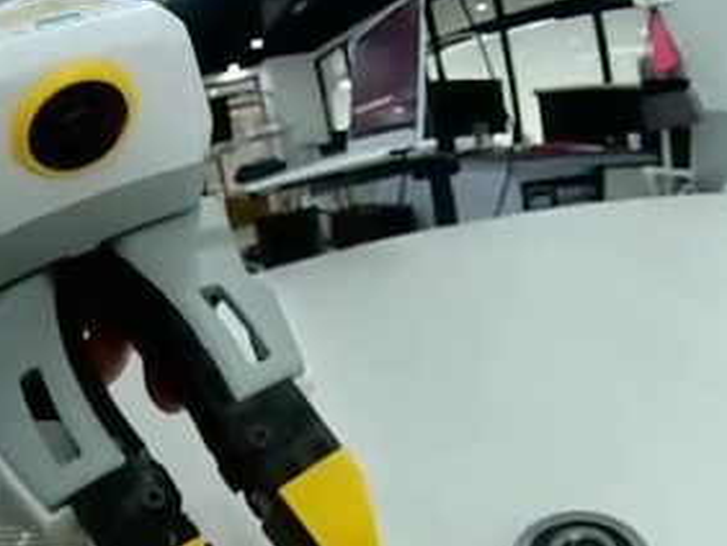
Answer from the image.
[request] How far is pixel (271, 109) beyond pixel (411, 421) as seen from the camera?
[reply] 182.4 inches.
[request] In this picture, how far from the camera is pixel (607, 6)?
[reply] 113.8 inches.
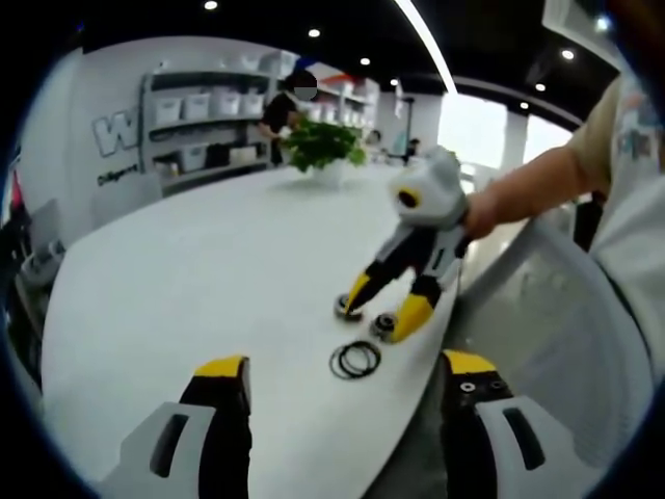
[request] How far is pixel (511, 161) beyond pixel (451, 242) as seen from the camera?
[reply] 127.6 inches.
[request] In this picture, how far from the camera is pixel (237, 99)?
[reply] 65.7 inches.
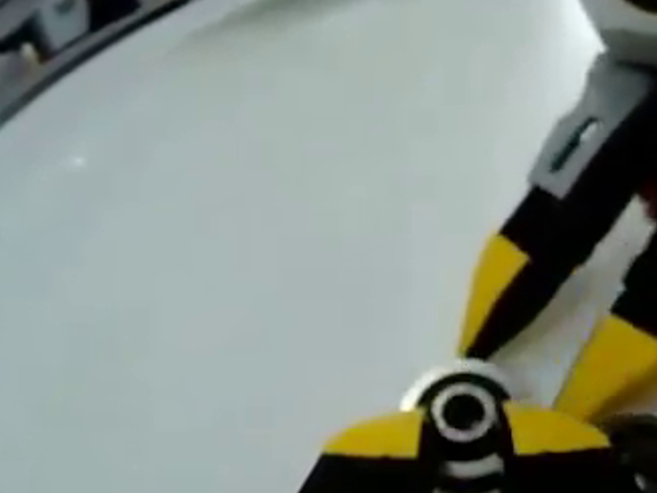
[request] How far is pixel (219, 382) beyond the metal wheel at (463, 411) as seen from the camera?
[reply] 2.3 inches.
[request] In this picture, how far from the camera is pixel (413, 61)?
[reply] 14.1 inches.
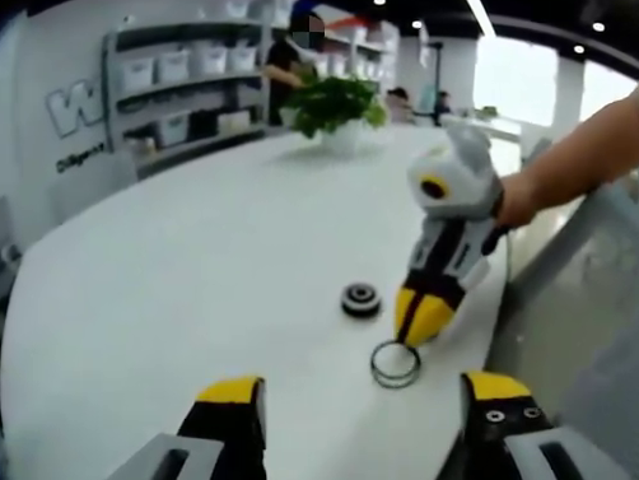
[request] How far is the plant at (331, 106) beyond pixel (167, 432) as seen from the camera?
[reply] 24.2 inches.
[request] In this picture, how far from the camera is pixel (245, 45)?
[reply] 86.7 inches.
